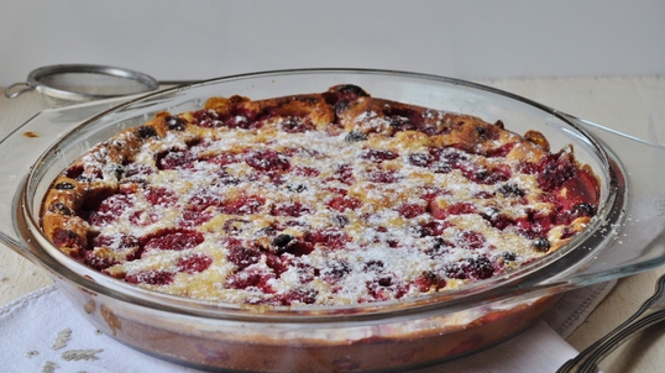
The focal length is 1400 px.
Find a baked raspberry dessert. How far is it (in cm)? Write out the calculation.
Pixel: (318, 199)
Edges: (41, 214), (595, 194)
Span in pixels = √((595 - 41)² + (214 - 194)²) = 554 px
True span ≈ 25.4 cm
Distance = focal length · true span / span in pixels = 1400 · 25.4 / 554 = 64.2 cm
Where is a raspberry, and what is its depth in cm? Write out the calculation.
Pixel: (176, 240)
Edges: (145, 245), (203, 236)
Span in pixels = √((203 - 145)² + (245 - 236)²) = 59 px
True span ≈ 2.6 cm
Distance = focal length · true span / span in pixels = 1400 · 2.6 / 59 = 61.7 cm
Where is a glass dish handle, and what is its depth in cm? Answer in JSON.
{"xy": [12, 171], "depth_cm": 63.4}
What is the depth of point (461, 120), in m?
0.712
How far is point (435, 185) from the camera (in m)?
0.657
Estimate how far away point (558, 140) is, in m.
0.697
